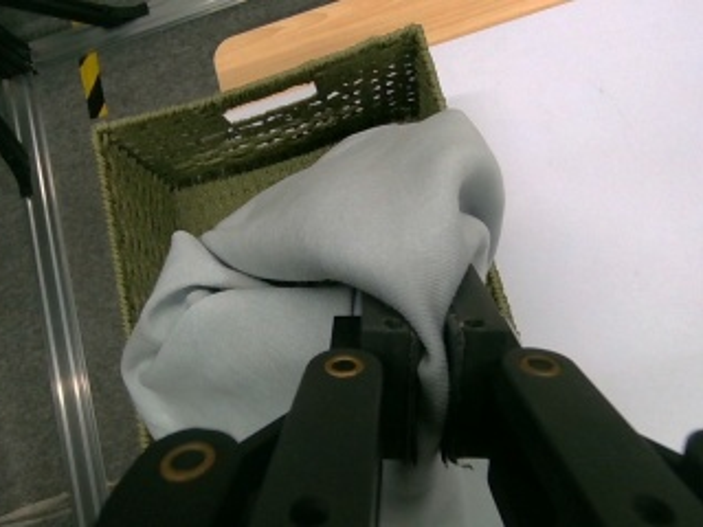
Question: Need depth of the basket at pixel x=260, y=141 from the camera.
Answer: 422 millimeters

Question: Need depth of pixel x=310, y=130 from the camera.
Answer: 425 millimeters

Question: Need depth of the cloth at pixel x=381, y=231 from the camera.
Answer: 94 millimeters

